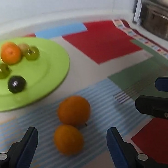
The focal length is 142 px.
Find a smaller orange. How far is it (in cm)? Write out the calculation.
Pixel: (68, 139)
Endpoints: (53, 140), (83, 140)
Apparent size = 83 - 53 = 30 px
Real size: about 3.1 cm
Depth = focal length * real size / apparent size = 142 * 3.1 / 30 = 14.7 cm
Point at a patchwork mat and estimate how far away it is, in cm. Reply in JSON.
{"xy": [104, 45], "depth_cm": 32.6}
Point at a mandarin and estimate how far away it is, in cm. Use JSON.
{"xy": [11, 54], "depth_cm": 23.5}
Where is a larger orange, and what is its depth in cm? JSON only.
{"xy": [74, 110], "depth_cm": 15.3}
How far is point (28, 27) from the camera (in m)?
0.32
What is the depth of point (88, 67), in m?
0.26
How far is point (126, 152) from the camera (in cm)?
8.0
